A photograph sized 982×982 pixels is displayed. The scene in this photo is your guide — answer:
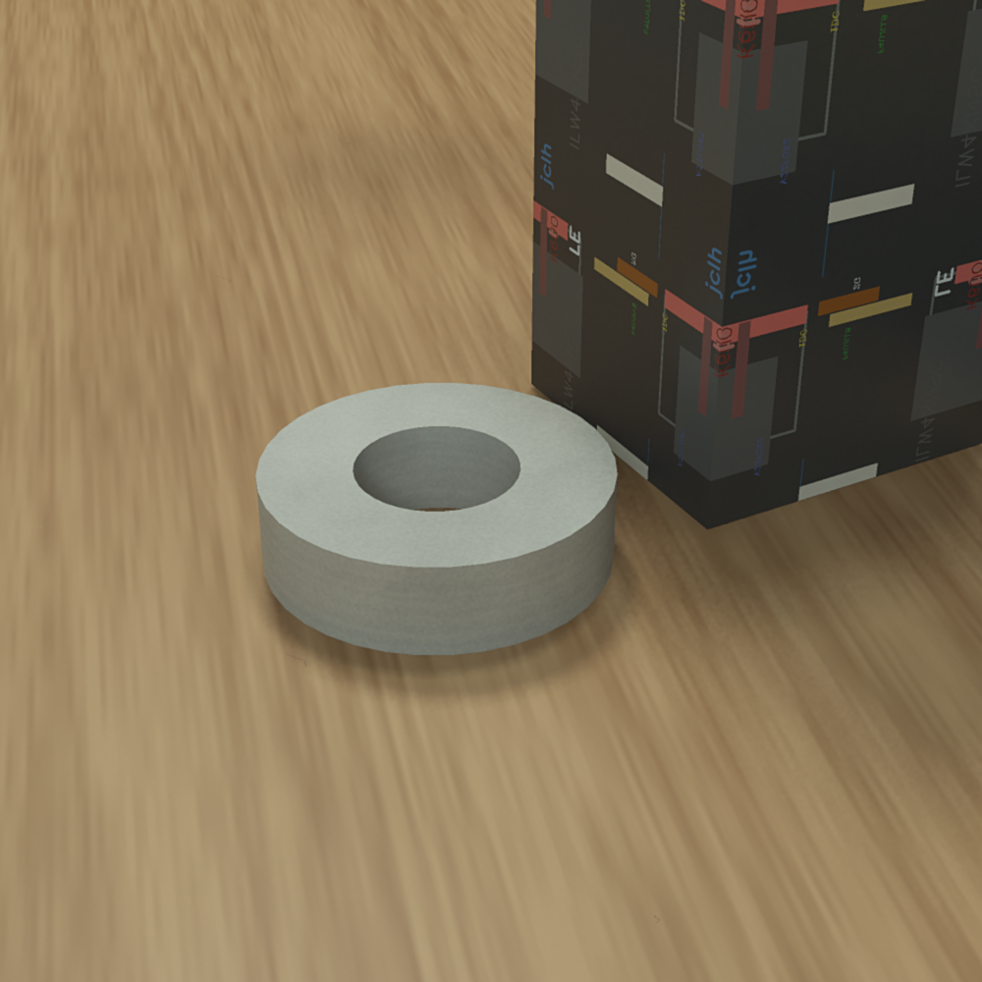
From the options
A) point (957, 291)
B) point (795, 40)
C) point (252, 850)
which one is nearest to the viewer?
point (252, 850)

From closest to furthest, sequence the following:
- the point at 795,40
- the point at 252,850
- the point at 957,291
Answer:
the point at 252,850 → the point at 795,40 → the point at 957,291

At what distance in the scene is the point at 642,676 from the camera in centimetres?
31.2

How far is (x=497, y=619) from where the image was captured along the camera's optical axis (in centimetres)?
31.6

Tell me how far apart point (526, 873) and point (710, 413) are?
4.22 inches

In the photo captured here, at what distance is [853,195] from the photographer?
329 millimetres

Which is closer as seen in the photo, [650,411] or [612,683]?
[612,683]

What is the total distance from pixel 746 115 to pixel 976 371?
0.093 meters

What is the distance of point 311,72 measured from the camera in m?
0.598

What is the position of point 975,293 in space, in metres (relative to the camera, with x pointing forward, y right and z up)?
(0.358, 0.098, 0.040)

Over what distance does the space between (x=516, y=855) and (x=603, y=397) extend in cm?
12.9

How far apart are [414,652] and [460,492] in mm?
50

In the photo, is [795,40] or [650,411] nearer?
[795,40]

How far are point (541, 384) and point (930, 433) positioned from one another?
0.086 meters

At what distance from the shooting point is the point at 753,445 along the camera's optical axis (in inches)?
13.67

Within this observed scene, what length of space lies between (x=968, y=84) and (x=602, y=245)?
7.7 centimetres

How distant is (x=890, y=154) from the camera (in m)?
0.329

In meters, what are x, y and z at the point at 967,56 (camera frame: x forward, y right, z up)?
(0.327, 0.088, 0.080)

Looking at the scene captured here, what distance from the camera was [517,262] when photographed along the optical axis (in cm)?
46.4

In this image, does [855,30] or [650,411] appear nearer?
[855,30]

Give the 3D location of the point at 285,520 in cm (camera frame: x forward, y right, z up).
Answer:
(32.1, -3.7, -0.5)

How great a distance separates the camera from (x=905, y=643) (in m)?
0.321

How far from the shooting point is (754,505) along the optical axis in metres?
0.355
